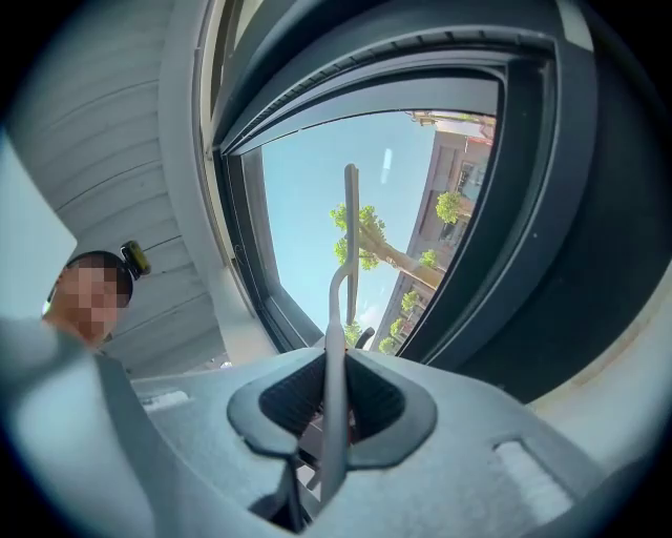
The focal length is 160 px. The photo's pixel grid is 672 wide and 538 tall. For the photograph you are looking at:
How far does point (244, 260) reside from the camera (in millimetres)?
644

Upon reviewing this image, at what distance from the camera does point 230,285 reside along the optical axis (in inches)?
40.55

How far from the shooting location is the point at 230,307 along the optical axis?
0.878m

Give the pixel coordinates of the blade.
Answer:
[351, 231]

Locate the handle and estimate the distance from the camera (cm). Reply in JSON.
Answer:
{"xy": [333, 346], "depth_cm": 10.4}

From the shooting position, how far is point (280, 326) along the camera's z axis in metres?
0.740

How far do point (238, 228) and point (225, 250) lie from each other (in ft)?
0.352

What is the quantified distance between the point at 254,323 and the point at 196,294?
1202 millimetres

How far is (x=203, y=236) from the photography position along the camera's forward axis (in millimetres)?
1036

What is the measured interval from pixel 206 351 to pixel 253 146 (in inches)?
93.40

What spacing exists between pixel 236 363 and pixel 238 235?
59.1 centimetres

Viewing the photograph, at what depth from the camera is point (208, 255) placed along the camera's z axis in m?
1.137

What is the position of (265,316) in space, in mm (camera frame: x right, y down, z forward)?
(-390, 254, 793)

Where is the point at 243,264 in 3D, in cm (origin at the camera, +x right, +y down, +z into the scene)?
(-42.8, -2.4, 65.7)

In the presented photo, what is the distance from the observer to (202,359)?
4.939 feet

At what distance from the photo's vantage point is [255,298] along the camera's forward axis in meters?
0.786
